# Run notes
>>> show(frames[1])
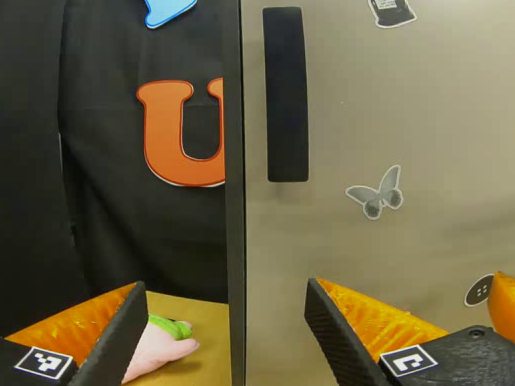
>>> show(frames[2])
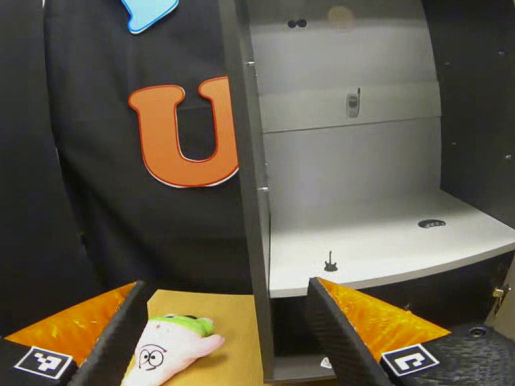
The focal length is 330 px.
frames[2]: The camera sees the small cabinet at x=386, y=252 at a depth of 369mm.
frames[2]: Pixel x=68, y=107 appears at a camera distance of 757mm.
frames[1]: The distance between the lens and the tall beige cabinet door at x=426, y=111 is 223mm.
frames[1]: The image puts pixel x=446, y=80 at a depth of 213mm.
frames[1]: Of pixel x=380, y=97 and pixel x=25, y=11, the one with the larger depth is pixel x=25, y=11.
